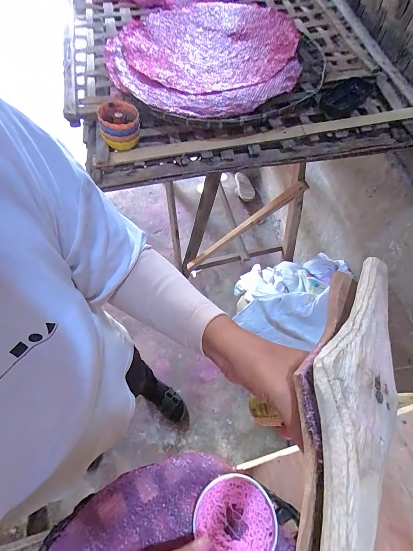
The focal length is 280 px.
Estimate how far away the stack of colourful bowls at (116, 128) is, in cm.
46.9
